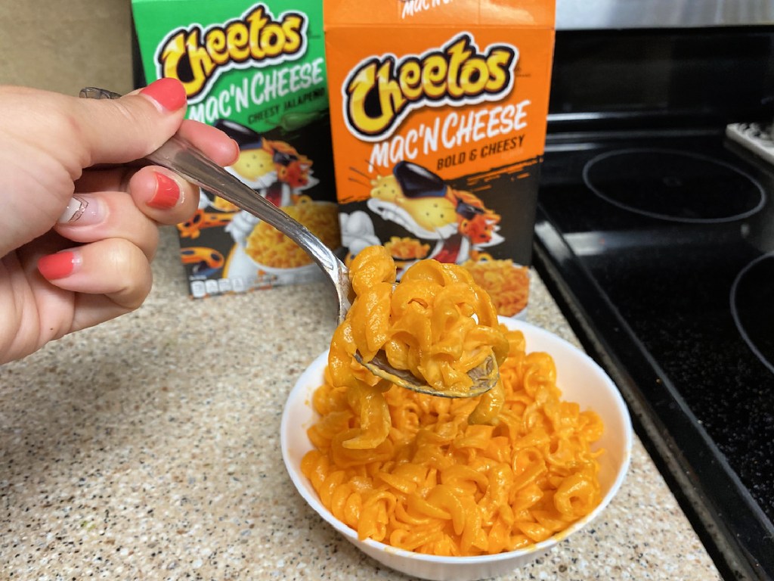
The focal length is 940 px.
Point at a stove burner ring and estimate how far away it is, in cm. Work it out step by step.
Location: (674, 185)
Edges: (583, 171), (766, 199)
Size in pixels = sqrt((766 - 583)**2 + (199 - 171)**2) = 185 px
Actual size ~ 15.5 cm
Depth = focal length * actual size / size in pixels = 940 * 15.5 / 185 = 78.8 cm
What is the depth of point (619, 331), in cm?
61.4
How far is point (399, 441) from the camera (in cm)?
52.2
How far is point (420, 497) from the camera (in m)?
0.481
